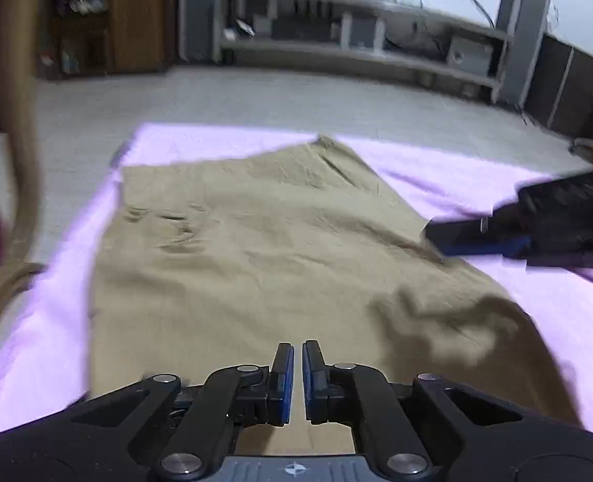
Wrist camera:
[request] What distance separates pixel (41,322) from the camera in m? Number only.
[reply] 0.16
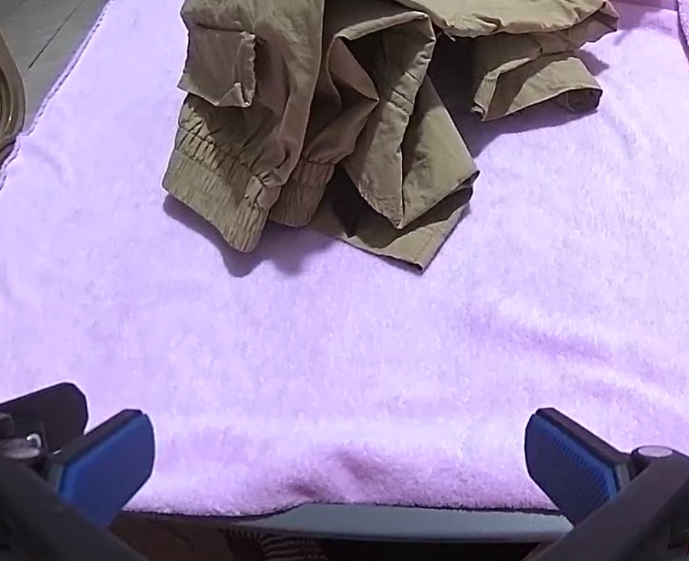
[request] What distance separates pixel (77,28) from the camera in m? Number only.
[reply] 1.66
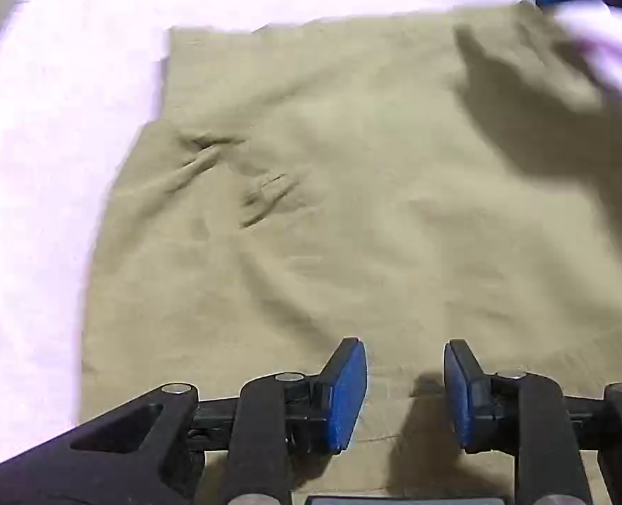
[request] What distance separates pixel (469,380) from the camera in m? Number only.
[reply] 0.11
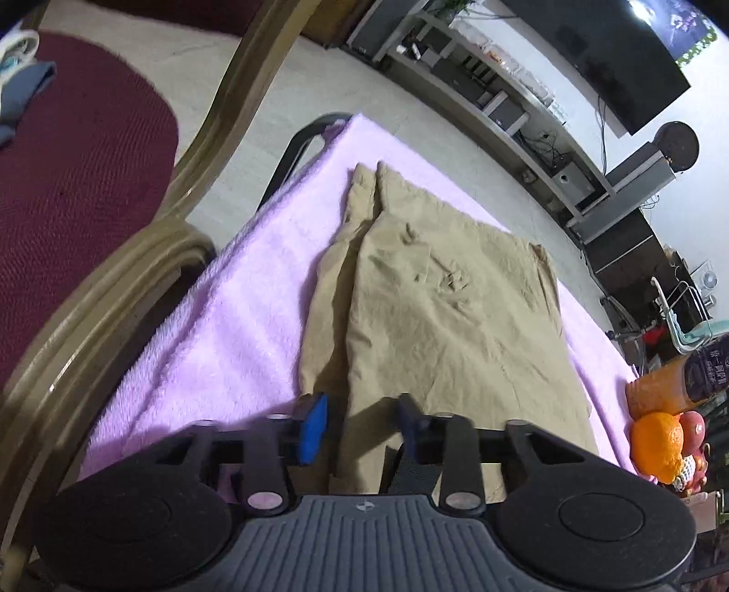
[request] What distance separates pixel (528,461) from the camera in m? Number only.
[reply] 0.07
